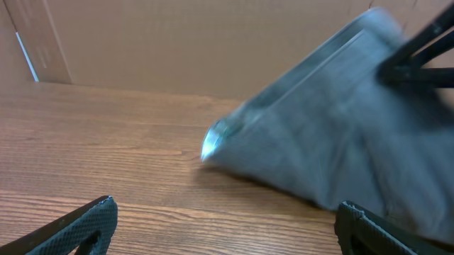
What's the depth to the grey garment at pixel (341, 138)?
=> 25 centimeters
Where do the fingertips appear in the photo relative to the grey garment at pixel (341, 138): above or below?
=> below
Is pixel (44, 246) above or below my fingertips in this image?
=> below
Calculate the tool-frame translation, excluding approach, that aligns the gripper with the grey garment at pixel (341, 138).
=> right by 12 centimeters and down by 5 centimeters
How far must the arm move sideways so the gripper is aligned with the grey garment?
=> right by 12 centimeters
